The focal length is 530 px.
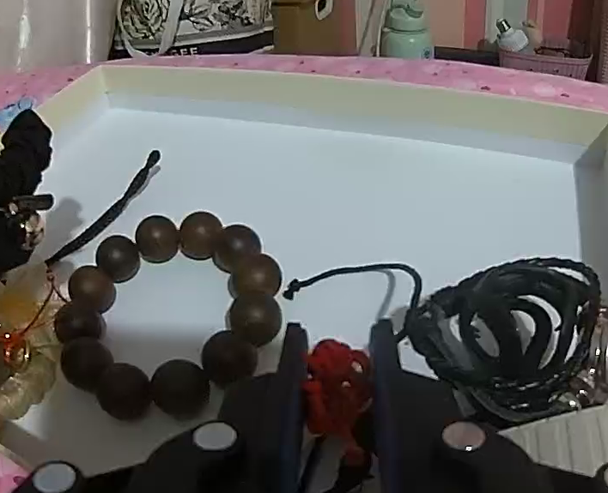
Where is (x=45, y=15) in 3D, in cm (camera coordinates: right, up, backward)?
(-34.2, 29.1, -57.8)

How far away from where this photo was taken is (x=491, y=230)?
0.220m

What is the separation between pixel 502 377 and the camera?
0.396ft

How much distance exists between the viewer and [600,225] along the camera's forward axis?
0.205m

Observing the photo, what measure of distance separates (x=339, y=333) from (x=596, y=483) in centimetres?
12.6

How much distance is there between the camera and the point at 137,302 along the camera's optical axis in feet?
0.676

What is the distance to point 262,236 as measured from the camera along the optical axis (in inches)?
9.07

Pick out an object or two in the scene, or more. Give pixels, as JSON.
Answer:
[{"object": "red knotted cord", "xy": [335, 378]}]

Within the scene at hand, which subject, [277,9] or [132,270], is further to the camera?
[277,9]

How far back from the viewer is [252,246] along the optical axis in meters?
0.205

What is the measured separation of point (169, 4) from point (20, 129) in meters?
0.623

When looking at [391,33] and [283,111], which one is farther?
[391,33]

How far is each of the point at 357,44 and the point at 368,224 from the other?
0.990 metres

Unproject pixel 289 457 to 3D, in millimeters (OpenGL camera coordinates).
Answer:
(-3, -34, -80)

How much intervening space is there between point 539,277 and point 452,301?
0.027 meters

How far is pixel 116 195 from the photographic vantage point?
0.266 m

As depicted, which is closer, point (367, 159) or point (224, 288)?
point (224, 288)

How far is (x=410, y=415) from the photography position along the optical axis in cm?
8.8
